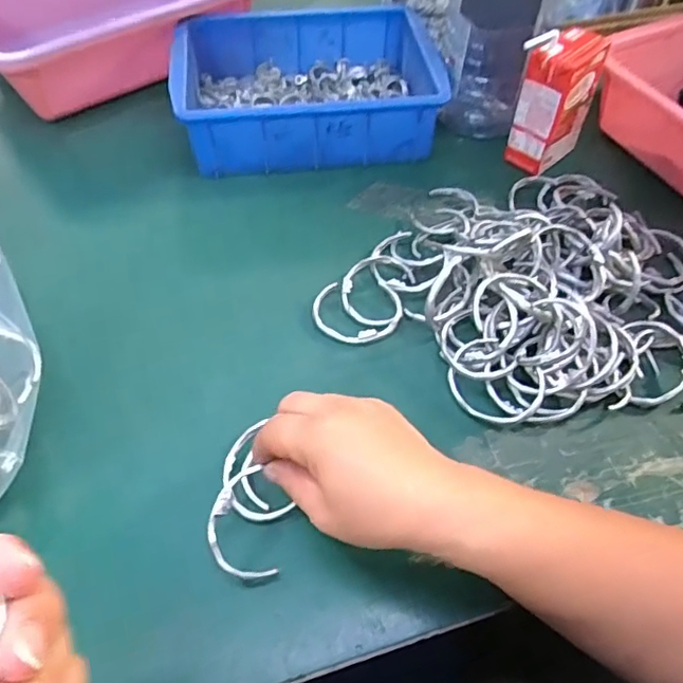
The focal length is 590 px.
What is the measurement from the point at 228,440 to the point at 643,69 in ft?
1.812

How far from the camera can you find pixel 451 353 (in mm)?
425

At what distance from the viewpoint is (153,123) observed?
0.601 m

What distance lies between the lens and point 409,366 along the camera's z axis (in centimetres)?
42.8

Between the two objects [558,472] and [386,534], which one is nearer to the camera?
[386,534]

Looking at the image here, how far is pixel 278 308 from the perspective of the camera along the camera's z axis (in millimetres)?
456

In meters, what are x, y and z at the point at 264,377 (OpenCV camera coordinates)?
(-0.055, 0.026, 0.421)

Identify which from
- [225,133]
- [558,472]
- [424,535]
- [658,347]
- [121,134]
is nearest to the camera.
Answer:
[424,535]

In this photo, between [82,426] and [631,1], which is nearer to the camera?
[82,426]

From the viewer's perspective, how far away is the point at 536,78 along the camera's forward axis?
0.491 metres

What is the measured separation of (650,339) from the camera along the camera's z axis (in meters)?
0.428

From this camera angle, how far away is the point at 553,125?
1.671 ft

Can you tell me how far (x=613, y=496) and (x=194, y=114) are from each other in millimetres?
432

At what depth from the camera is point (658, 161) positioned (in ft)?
1.719

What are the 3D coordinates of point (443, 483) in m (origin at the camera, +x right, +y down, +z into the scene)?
(0.051, 0.072, 0.296)

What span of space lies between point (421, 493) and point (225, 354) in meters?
0.203

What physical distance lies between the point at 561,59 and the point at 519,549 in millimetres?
389

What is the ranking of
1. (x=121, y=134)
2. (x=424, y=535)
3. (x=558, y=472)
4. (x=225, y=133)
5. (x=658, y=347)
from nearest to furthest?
(x=424, y=535), (x=558, y=472), (x=658, y=347), (x=225, y=133), (x=121, y=134)

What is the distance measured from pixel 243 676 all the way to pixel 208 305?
0.842ft

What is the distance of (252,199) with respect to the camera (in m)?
0.519

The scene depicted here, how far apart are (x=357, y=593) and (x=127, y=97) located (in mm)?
548

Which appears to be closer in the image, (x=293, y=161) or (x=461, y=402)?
(x=461, y=402)

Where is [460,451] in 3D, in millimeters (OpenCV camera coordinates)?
(79, 73, 391)
